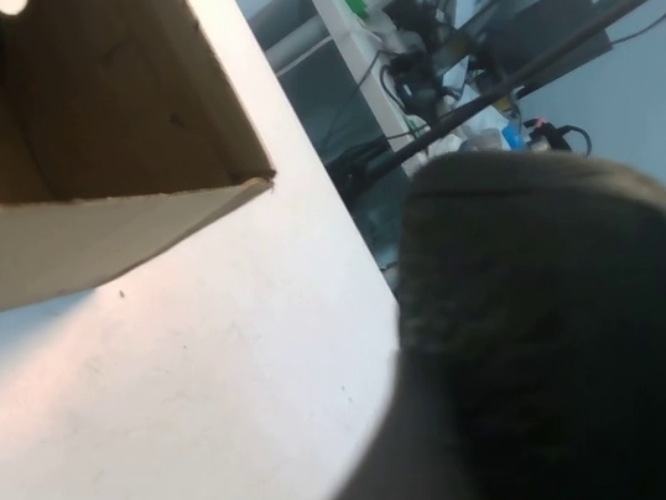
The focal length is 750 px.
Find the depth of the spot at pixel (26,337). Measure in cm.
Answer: roughly 36.0 cm
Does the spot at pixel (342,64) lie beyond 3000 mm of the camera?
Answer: no
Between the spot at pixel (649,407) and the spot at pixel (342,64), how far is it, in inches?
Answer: roughly 49.2 in
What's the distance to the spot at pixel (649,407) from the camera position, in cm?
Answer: roughly 8.8 cm
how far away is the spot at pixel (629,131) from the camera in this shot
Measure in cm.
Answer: roughly 230.7 cm
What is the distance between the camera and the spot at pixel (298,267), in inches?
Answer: roughly 25.2 in
